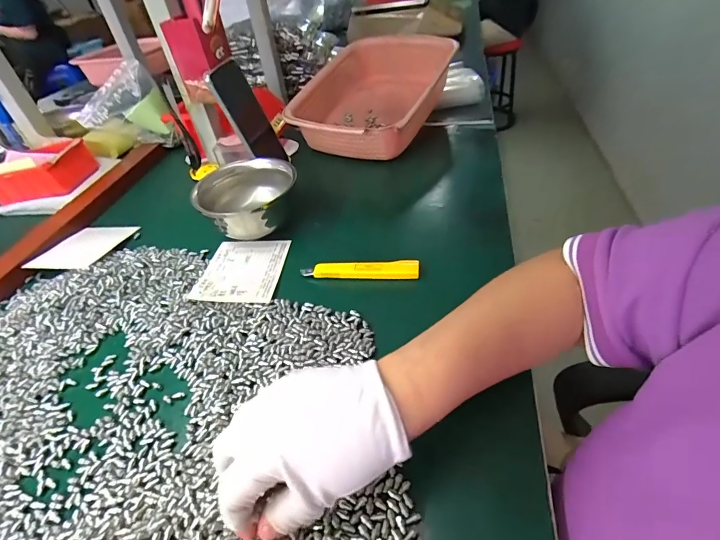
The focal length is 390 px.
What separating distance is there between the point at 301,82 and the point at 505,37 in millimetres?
1818

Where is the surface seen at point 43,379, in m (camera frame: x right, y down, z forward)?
(-0.299, 0.103, 0.364)

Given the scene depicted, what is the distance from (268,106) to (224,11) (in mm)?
913

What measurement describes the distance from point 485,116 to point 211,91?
442mm

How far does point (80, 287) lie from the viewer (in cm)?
42.4

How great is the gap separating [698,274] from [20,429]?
51.3 cm

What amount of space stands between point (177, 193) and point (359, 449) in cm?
67.5

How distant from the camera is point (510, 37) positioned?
215.4 centimetres

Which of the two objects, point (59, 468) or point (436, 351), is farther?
point (59, 468)

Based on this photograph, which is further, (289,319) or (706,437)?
(289,319)

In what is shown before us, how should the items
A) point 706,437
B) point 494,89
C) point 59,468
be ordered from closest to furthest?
point 706,437 < point 59,468 < point 494,89

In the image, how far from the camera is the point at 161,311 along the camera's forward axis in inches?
16.22

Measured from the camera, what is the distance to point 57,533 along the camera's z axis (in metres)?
0.265

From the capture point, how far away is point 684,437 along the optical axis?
200 millimetres

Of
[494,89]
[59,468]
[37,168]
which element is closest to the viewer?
[59,468]

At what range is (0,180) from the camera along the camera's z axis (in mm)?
581

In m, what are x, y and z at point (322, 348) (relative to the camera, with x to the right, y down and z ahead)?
(-0.034, 0.071, 0.352)

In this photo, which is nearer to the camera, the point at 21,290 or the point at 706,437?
the point at 706,437

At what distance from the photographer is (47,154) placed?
0.614m

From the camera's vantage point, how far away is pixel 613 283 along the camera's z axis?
26.9 centimetres

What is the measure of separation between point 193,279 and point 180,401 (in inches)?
5.89

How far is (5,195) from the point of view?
0.602m

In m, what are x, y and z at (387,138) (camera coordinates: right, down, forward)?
(0.040, -0.189, 0.555)
